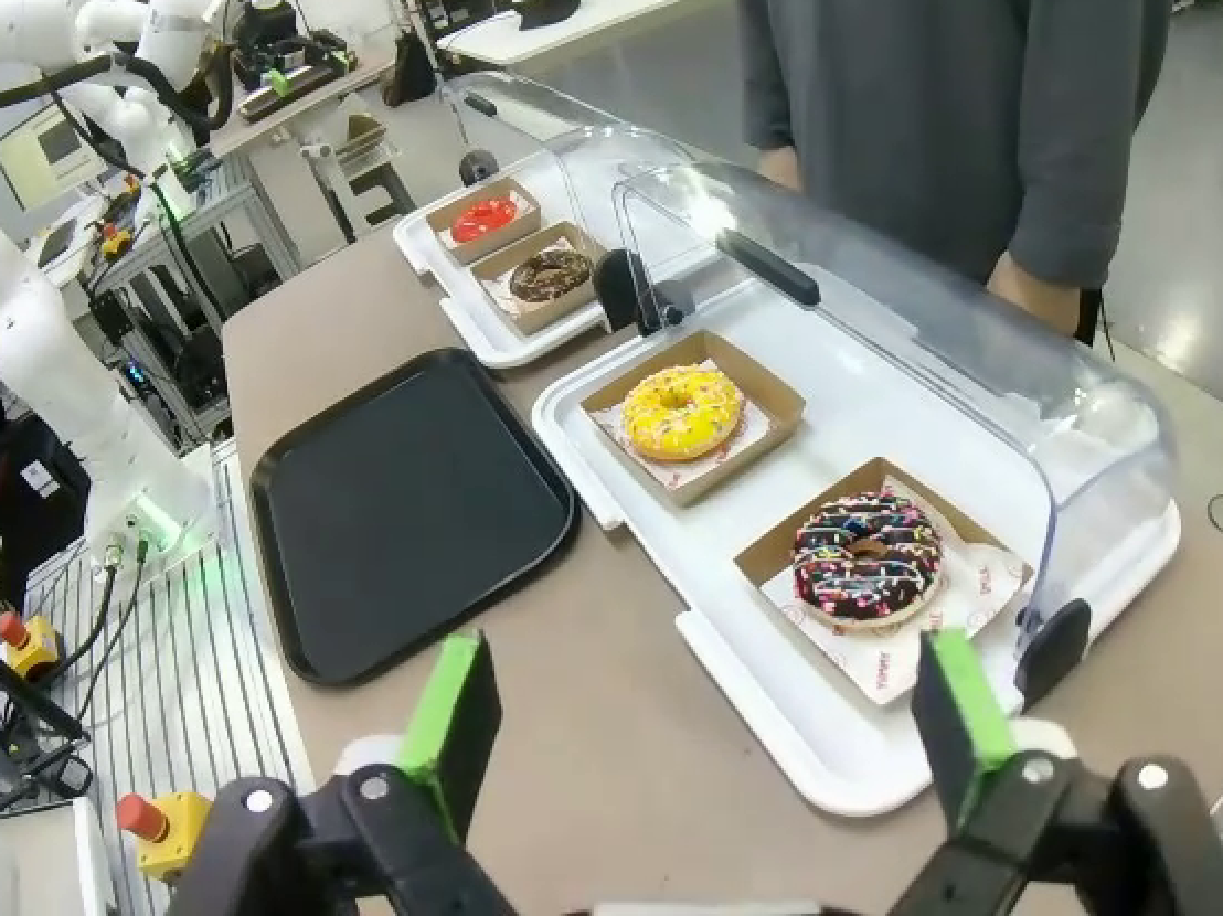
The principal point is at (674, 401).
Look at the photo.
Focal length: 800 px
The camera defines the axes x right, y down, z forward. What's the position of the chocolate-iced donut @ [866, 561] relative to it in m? [0.113, 0.093, 0.455]
